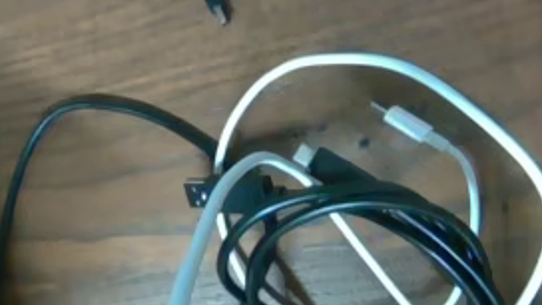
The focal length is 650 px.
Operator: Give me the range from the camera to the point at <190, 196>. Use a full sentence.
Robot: In this image, the depth of the point at <190, 196> is roughly 277 mm.
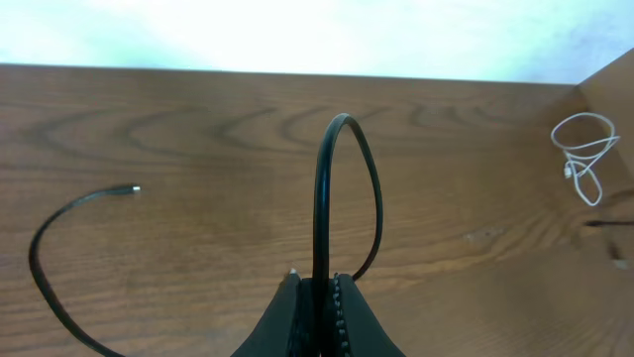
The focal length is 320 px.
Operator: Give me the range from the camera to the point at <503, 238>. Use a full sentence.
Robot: In this image, the depth of the point at <503, 238> is roughly 523 mm.
